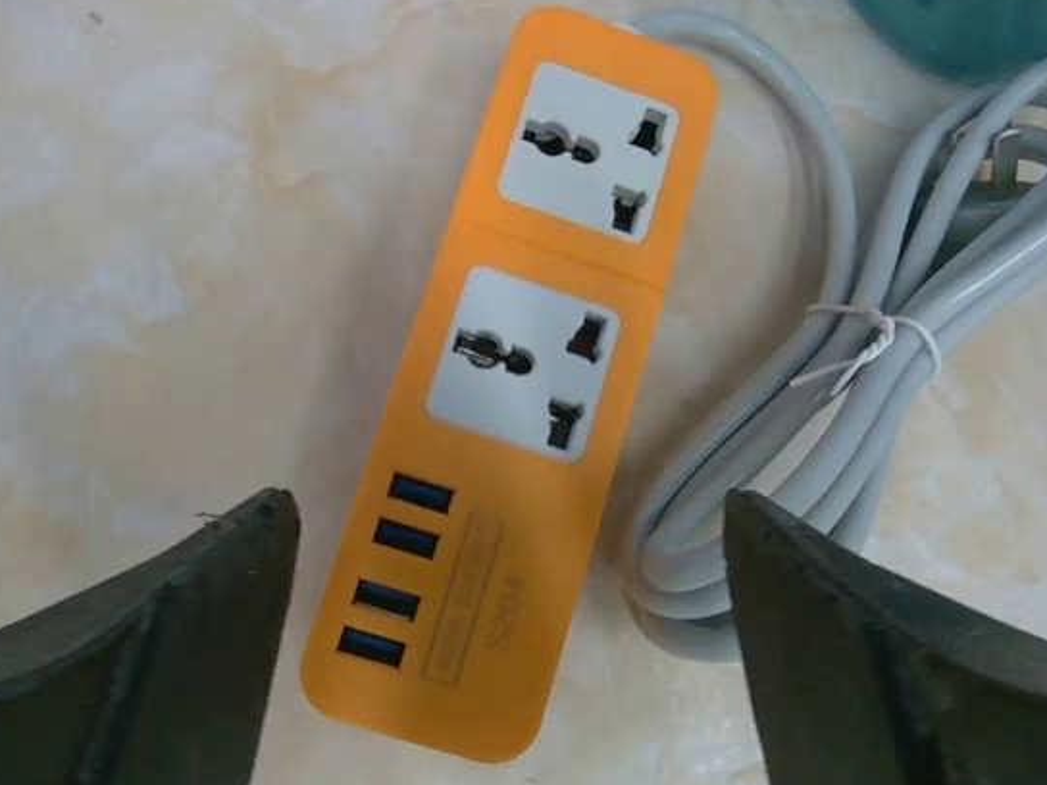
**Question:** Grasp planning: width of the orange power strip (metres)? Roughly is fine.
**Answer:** approximately 0.05 m

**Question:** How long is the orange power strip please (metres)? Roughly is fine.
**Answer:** approximately 0.16 m

